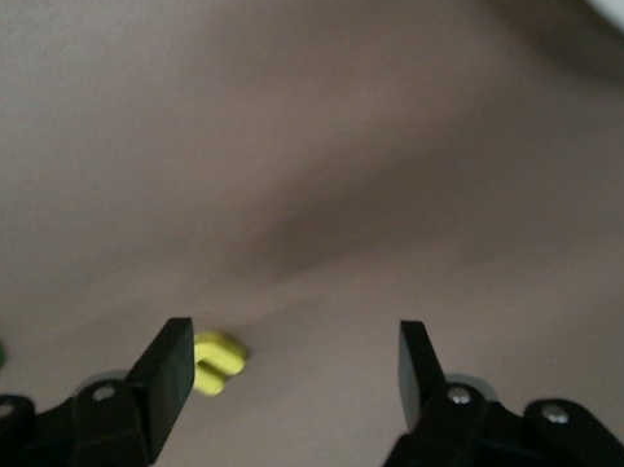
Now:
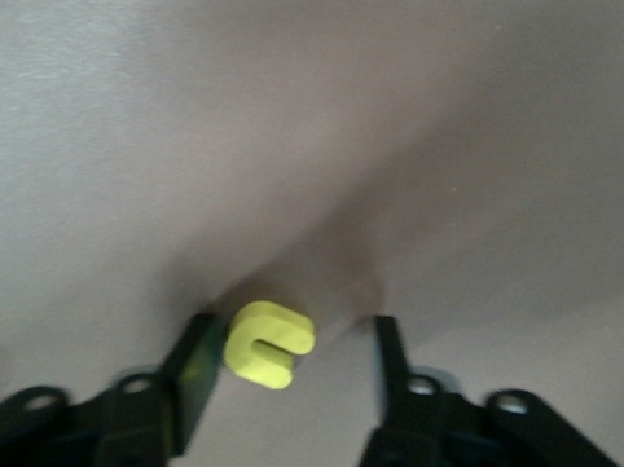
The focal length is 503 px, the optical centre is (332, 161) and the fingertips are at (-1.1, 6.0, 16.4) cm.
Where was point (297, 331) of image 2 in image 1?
[232, 358]
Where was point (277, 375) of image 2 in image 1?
[212, 386]
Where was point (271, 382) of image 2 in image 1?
[207, 389]
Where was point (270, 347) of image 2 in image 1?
[209, 369]
